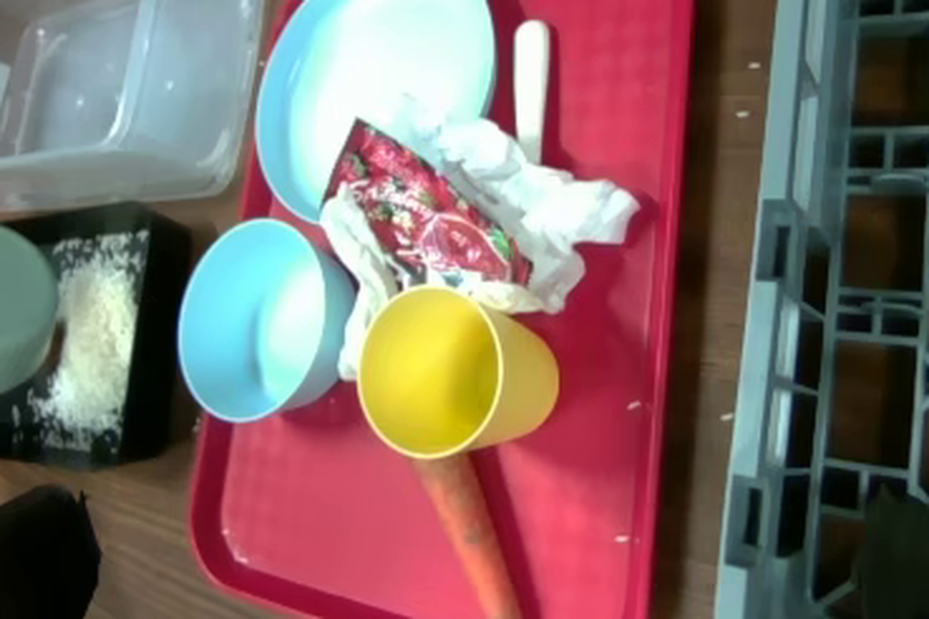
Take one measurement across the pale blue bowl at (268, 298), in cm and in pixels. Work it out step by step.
Real span ~ 11.8 cm
Opposite edges: (241, 421), (285, 225)
Span in pixels = sqrt((285 - 241)**2 + (421 - 225)**2) = 201 px
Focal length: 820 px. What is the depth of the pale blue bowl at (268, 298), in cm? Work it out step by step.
Distance from the camera = focal length * real span / span in pixels = 820 * 11.8 / 201 = 48.1 cm
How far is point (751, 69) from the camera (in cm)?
40.2
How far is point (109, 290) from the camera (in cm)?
57.2
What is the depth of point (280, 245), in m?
0.51
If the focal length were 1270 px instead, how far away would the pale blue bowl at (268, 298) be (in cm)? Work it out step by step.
Distance from the camera = focal length * real span / span in pixels = 1270 * 11.8 / 201 = 74.6 cm
